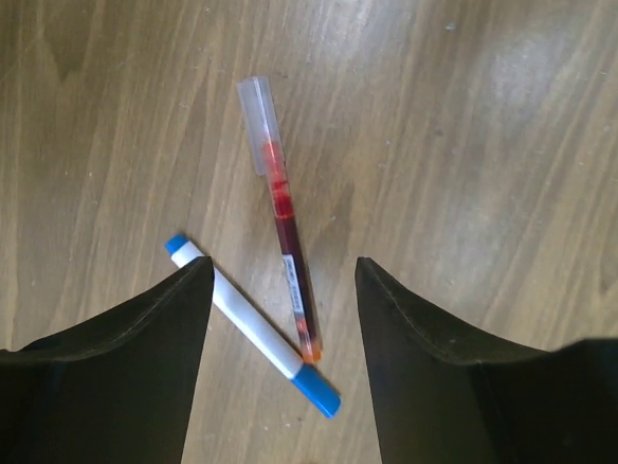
Sliding the blue-tipped white pen @ [229, 299] over to the red pen @ [254, 88] would move it in the image in this vertical direction: up.
Decreasing the gripper's distance from the blue-tipped white pen @ [229, 299] requires a lateral move to the left.
Relative to the gripper, the red pen @ [254, 88] is on the left.
